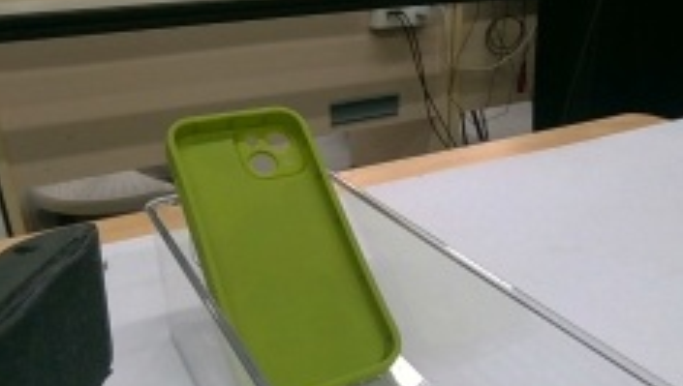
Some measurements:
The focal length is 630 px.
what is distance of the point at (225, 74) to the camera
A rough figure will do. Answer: 1.5 meters
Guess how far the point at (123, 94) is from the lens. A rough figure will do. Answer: 1.4 meters
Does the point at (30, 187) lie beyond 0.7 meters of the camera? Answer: yes
